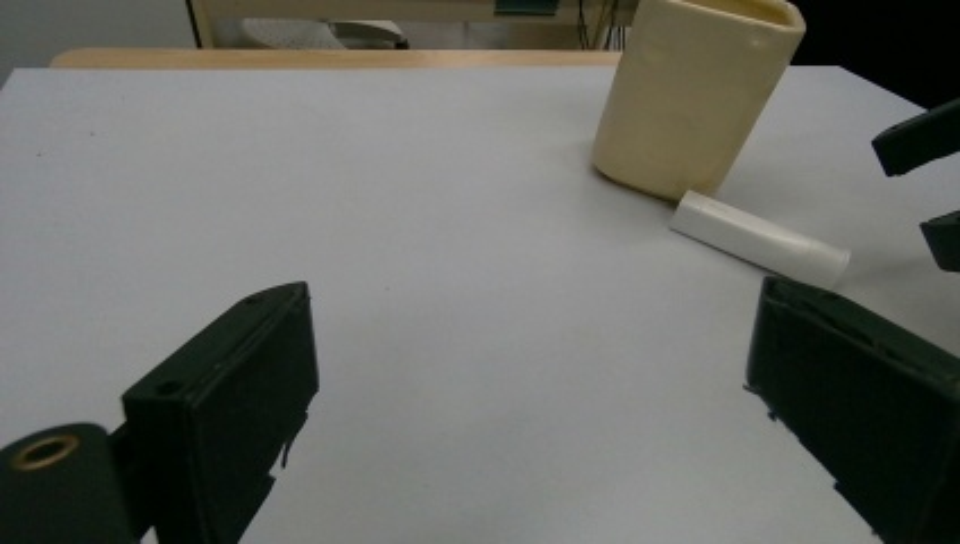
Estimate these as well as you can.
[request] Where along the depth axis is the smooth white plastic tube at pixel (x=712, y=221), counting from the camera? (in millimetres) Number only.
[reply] 276
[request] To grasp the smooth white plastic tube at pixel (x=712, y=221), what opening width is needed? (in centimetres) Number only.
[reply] 2.2
